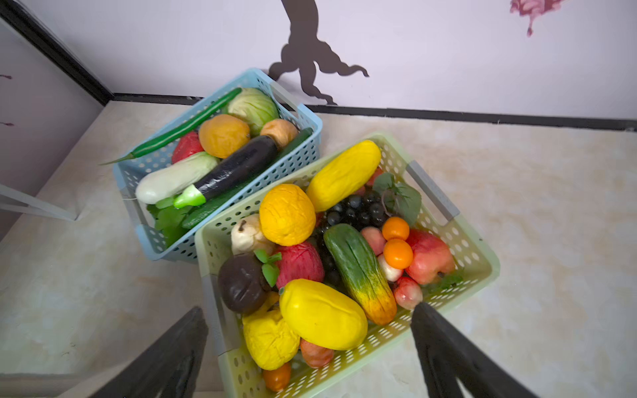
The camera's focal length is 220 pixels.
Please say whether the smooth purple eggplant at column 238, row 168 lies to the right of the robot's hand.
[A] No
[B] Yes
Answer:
[A]
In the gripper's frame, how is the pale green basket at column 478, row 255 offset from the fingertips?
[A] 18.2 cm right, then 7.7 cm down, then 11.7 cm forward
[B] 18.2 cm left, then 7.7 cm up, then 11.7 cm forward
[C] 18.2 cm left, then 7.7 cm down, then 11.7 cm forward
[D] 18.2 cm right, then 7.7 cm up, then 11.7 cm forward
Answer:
[A]
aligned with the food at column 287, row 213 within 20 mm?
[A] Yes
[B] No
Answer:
[B]
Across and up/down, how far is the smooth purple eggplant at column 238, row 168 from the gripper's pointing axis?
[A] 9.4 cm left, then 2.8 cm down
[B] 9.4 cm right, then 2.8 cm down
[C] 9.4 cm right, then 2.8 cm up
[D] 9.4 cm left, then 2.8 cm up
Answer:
[A]
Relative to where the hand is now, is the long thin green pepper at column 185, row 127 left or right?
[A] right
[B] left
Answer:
[B]
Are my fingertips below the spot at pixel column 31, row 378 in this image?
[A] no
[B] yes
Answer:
[A]
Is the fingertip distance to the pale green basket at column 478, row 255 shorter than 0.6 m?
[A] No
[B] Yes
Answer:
[B]
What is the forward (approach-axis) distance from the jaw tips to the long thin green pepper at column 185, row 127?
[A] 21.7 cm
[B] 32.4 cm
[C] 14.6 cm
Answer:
[B]
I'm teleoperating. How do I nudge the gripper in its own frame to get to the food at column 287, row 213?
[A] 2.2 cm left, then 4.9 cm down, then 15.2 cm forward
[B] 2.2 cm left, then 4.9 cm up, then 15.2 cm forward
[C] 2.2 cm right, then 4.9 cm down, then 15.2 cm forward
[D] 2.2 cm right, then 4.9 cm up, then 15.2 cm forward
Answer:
[A]
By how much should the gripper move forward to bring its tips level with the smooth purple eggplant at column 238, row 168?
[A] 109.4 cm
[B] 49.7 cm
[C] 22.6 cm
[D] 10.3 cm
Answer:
[C]
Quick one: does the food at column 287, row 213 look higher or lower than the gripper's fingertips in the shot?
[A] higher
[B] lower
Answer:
[A]
